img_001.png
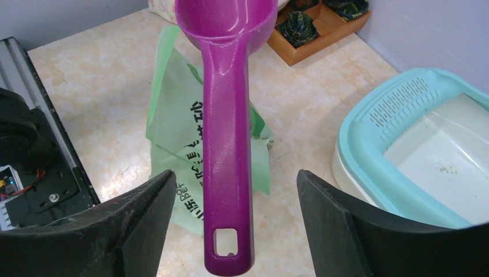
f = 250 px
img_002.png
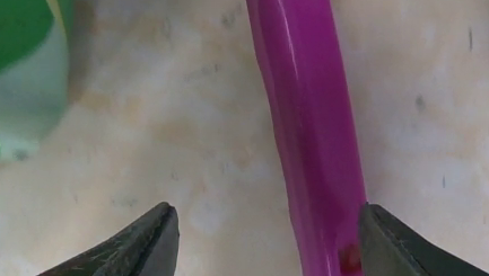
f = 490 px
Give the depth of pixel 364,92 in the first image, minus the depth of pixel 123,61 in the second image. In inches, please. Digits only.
15.1
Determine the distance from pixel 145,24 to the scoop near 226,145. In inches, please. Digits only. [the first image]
24.0
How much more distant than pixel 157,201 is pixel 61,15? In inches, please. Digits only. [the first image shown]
17.9
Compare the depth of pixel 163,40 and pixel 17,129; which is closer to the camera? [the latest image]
pixel 17,129
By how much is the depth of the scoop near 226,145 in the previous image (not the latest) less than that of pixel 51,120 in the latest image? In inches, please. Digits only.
2.0
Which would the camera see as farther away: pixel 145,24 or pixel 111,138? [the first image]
pixel 145,24
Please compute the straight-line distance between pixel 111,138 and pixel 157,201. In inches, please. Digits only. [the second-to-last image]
16.5
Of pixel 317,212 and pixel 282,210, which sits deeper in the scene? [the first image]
pixel 282,210
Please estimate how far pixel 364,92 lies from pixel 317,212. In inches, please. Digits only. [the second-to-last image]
21.5
